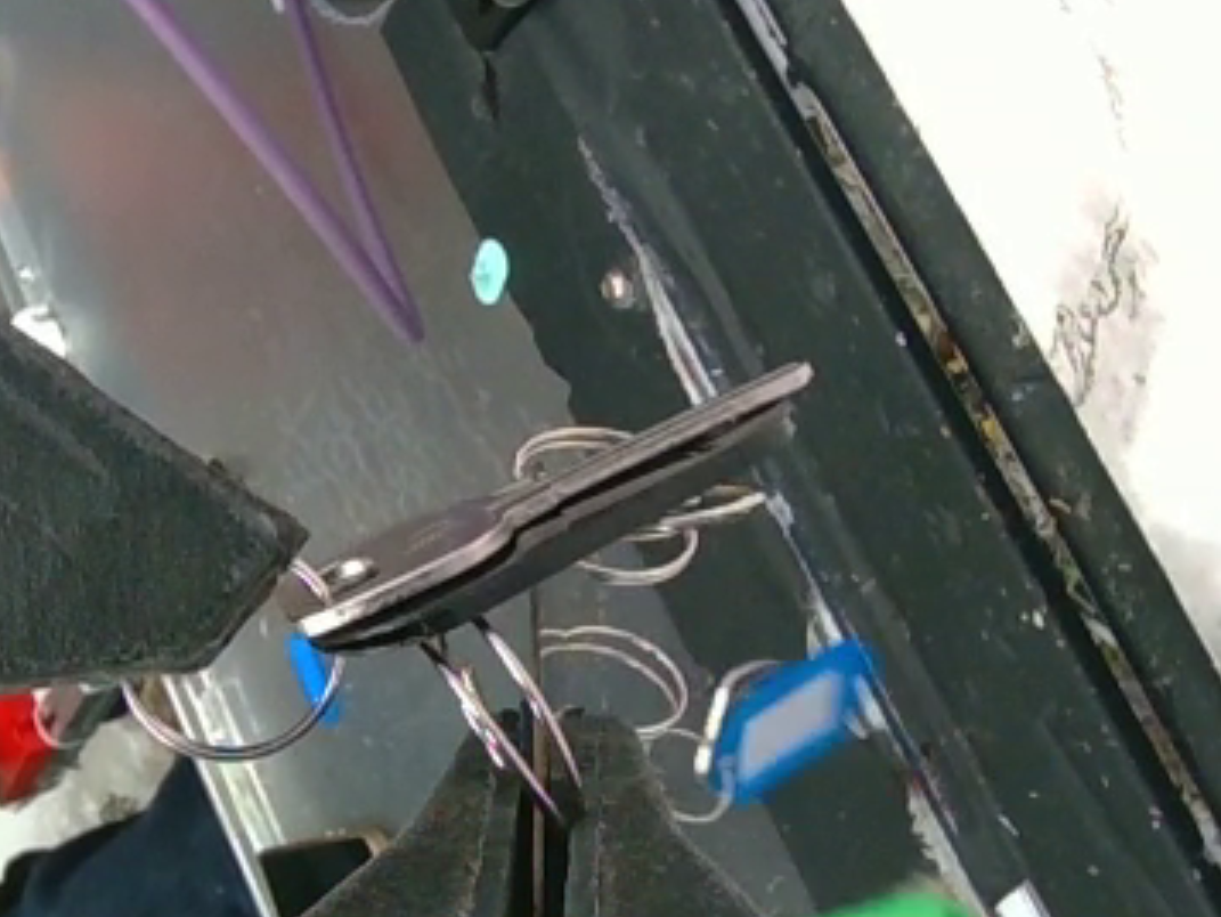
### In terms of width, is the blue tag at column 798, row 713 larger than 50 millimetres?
no

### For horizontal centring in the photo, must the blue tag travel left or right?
left

